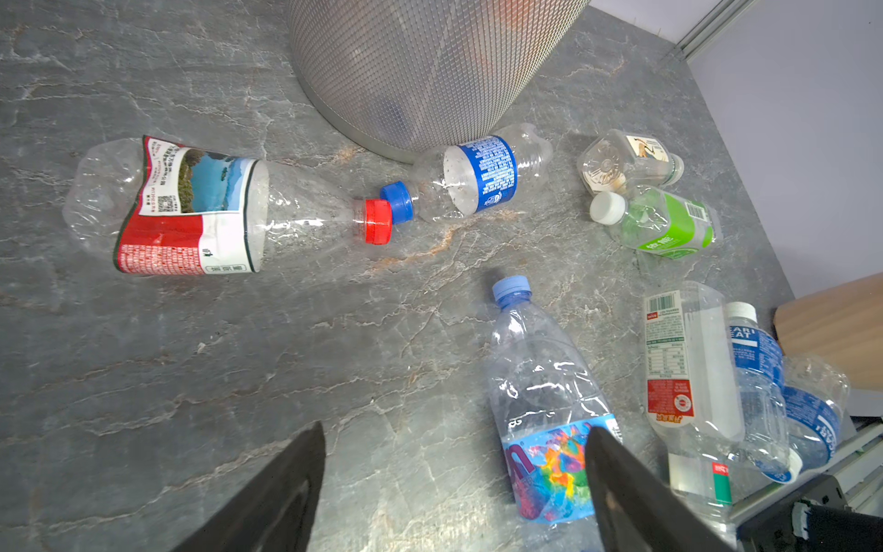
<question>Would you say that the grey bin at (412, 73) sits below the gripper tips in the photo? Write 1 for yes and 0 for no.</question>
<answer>0</answer>
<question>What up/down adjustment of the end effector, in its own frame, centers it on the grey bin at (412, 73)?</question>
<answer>up by 10.5cm</answer>
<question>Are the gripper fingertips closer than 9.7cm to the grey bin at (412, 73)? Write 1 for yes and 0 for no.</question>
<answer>0</answer>
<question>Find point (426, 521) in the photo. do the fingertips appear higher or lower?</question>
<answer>higher</answer>
